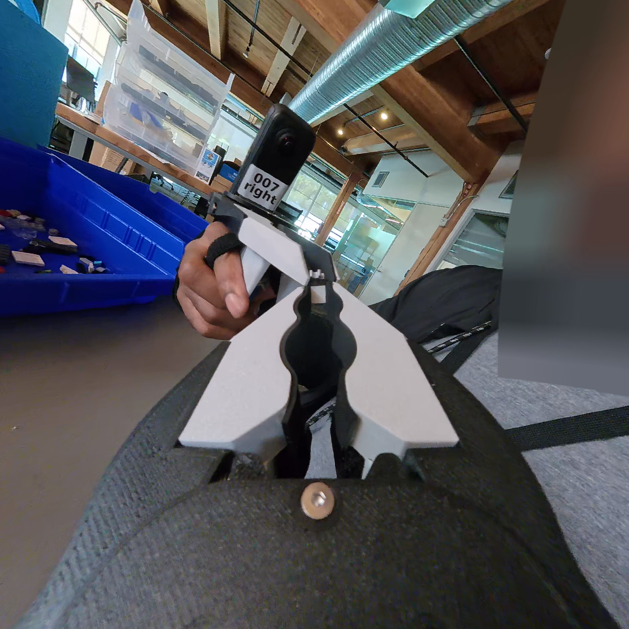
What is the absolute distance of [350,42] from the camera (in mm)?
2494

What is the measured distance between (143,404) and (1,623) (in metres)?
0.144

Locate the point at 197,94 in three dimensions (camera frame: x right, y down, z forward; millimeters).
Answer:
(-578, -1083, 1362)

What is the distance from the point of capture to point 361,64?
8.317 feet

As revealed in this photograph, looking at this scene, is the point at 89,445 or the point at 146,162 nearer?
the point at 89,445

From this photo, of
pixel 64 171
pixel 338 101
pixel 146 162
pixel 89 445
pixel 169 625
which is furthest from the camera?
pixel 338 101

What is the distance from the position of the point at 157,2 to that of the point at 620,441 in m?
8.065

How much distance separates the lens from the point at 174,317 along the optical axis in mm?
407

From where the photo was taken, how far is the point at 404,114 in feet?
11.442

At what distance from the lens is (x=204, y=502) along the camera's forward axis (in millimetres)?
50

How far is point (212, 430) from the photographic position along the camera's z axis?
6.7 centimetres

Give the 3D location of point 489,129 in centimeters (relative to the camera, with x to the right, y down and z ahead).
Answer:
(221.7, -235.0, 346.9)

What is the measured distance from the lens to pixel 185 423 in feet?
0.223

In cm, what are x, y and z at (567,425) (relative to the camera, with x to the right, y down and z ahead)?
(15.7, 6.9, 16.8)

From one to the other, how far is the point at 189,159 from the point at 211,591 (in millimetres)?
1697

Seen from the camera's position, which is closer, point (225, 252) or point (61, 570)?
point (61, 570)

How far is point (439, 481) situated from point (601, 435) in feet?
0.585

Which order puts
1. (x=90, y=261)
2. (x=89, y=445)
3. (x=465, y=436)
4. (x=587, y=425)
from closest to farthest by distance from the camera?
(x=465, y=436) → (x=587, y=425) → (x=89, y=445) → (x=90, y=261)

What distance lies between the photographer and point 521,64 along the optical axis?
2.799 metres

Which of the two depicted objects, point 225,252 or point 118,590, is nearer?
point 118,590

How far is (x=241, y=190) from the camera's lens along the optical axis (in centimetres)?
25.3

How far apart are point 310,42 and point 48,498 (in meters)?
5.848

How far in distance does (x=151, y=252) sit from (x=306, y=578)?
1.457 ft
